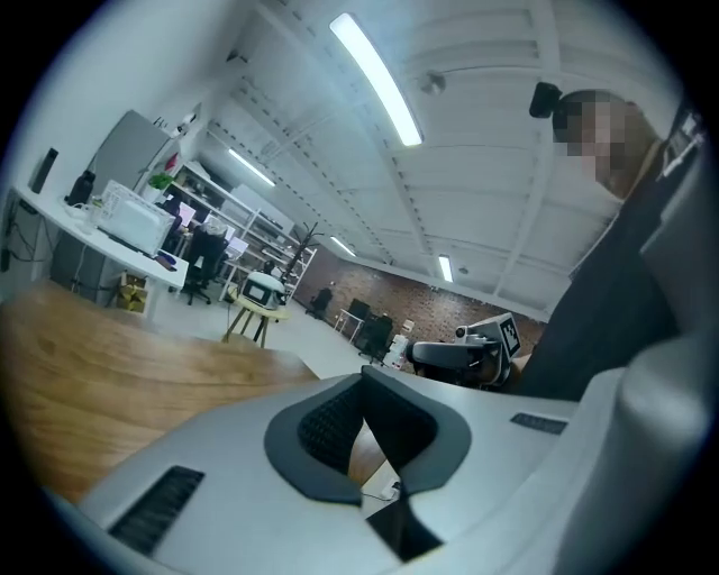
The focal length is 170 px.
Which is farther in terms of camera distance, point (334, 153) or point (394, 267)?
point (394, 267)

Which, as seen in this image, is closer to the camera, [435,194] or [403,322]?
[435,194]

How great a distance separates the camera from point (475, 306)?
3.972 m

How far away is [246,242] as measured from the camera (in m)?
3.404

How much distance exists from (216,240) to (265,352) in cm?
209.2

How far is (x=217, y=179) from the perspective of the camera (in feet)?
11.281

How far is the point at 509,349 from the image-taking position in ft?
0.635

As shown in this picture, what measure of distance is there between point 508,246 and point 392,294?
333.0cm

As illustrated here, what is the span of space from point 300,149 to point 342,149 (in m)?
0.844

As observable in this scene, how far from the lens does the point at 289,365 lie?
2.013 feet

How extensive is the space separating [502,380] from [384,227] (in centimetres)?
387.1

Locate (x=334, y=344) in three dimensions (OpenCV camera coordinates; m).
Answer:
(-0.655, 1.406, 3.889)

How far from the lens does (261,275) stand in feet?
4.222

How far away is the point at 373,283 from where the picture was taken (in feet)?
18.045

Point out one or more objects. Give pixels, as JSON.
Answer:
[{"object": "wooden table", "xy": [100, 359]}]

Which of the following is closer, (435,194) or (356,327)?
(435,194)

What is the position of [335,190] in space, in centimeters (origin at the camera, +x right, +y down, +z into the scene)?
(-53.0, -192.0, 313.3)

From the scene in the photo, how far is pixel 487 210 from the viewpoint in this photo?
189.5 centimetres
